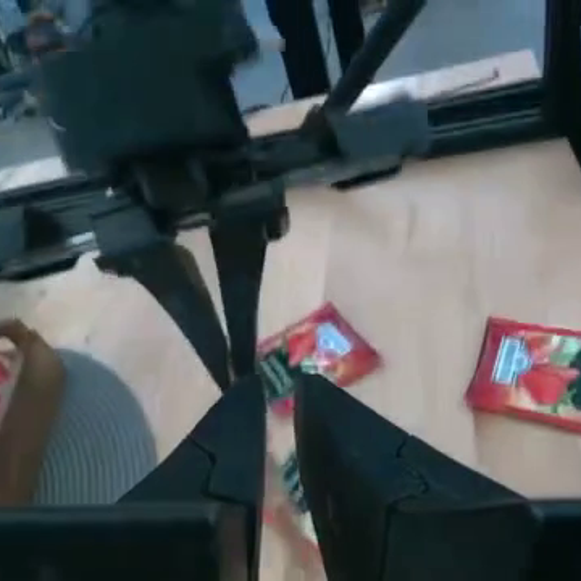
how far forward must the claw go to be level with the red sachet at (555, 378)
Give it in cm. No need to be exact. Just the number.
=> 15
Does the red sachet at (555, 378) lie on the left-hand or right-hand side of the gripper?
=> right
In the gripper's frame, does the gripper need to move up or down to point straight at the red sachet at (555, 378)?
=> down
